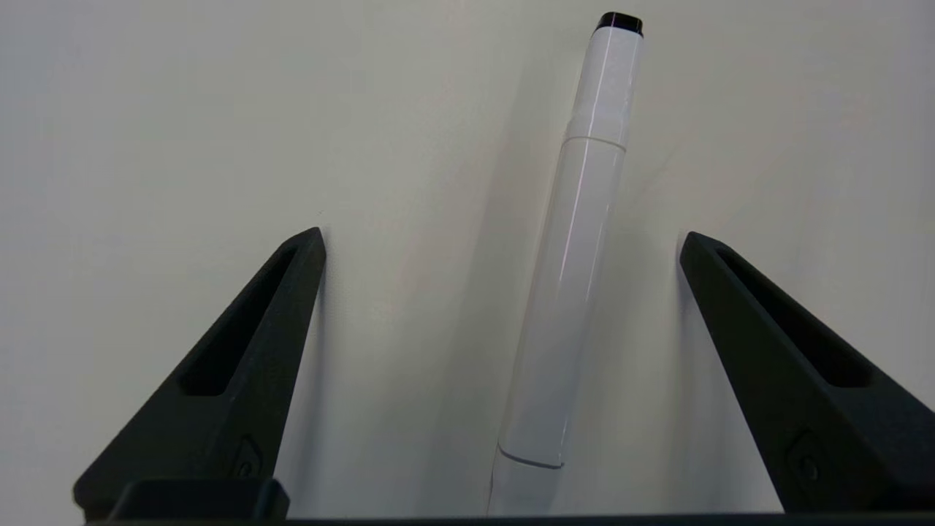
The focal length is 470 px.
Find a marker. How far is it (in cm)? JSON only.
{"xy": [543, 388], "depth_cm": 11.4}
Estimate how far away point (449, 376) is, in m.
0.128
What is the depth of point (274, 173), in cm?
13.2
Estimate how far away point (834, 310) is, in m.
0.132
